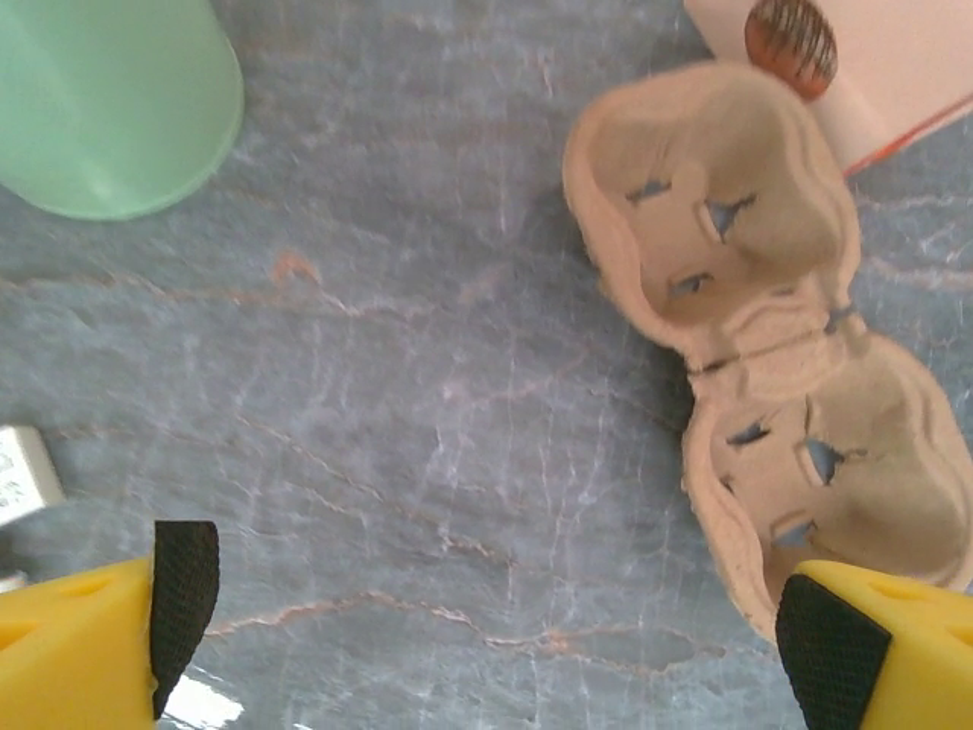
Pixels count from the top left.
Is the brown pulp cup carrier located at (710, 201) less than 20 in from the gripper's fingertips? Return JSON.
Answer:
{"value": true}
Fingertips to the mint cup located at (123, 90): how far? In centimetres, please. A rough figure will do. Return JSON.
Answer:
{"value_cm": 18}
